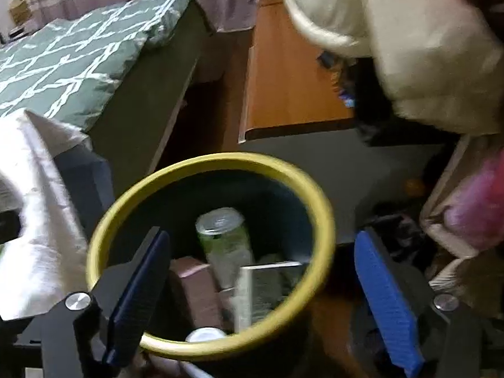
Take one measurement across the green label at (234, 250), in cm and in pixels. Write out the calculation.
Real size ~ 5.5 cm
Endpoints: (206, 260), (250, 245)
Size in the image = sqrt((250 - 206)**2 + (260 - 245)**2) = 46 px
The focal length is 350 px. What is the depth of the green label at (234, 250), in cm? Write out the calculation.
Depth = focal length * real size / size in the image = 350 * 5.5 / 46 = 41.8 cm
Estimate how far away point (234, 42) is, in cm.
278.2
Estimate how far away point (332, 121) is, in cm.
63.9
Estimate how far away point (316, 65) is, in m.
0.83
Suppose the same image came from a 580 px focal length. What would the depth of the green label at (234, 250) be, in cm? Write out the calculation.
Depth = focal length * real size / size in the image = 580 * 5.5 / 46 = 69.3 cm
